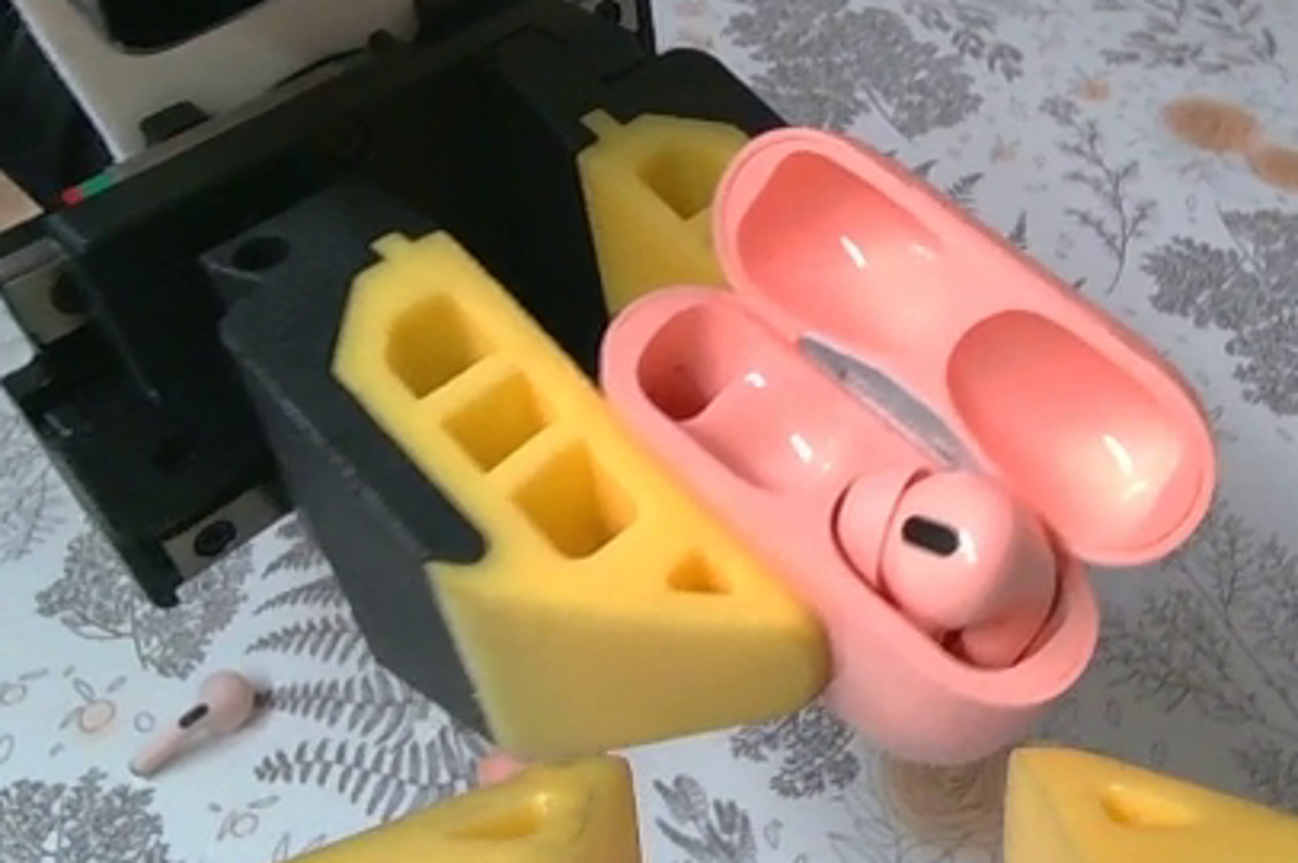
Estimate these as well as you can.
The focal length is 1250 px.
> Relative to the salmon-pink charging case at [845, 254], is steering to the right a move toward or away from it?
toward
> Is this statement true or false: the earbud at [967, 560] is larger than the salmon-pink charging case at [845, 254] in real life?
false
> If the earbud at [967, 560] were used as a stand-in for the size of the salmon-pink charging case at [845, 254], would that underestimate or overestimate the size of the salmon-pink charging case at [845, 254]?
underestimate
